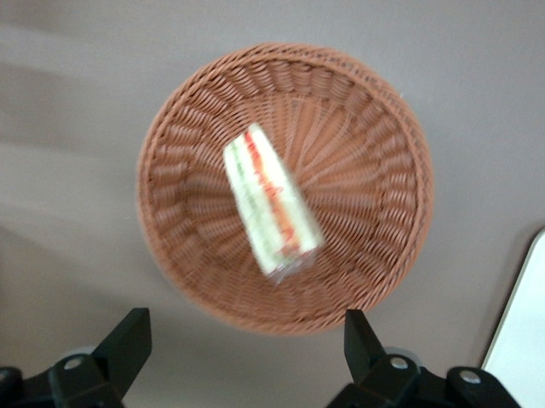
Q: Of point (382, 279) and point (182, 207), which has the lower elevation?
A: point (182, 207)
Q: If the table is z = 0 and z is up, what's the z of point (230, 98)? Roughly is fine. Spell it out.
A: two centimetres
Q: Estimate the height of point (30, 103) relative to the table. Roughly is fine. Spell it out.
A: zero centimetres
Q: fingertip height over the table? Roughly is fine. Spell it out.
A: twenty-three centimetres
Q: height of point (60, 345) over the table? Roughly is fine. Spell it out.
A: zero centimetres
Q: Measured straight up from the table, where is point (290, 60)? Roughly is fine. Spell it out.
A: five centimetres
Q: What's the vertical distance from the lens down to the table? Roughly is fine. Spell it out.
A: thirty-seven centimetres
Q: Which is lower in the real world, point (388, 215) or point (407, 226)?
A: point (388, 215)
